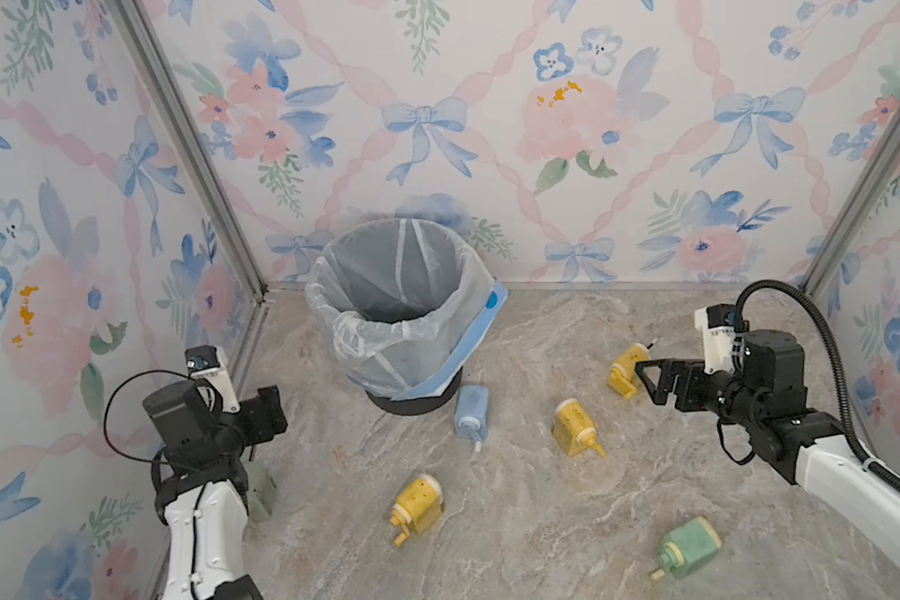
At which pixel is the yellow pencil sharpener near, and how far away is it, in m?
(418, 508), 0.848 m
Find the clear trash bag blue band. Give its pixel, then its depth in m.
(412, 300), 1.031 m
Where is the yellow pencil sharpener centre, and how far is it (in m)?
(573, 428), 0.932 m
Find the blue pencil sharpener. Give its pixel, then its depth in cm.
(473, 403), 95.9 cm
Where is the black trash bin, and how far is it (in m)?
(403, 408), 1.034 m
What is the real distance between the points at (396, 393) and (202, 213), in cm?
53.1
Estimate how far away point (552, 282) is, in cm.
127.3
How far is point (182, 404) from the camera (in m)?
0.63
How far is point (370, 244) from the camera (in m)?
0.95
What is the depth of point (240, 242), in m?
1.15
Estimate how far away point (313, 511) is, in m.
0.92
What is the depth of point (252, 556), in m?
0.88
